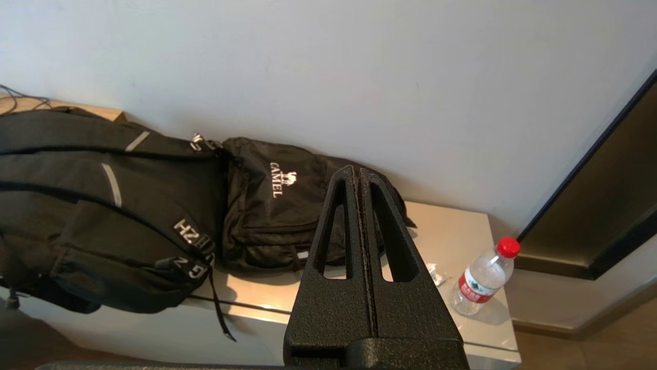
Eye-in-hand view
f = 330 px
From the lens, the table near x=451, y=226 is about 79.2 centimetres away.
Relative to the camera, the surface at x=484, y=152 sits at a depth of 70.6 centimetres.
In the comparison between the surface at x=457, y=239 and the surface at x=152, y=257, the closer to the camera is the surface at x=152, y=257.
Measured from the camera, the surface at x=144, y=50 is 63.8 centimetres away.
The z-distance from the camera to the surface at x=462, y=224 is 79.8 centimetres.
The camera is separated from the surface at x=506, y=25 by 52.1 centimetres.
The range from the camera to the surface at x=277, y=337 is 66.9 centimetres.
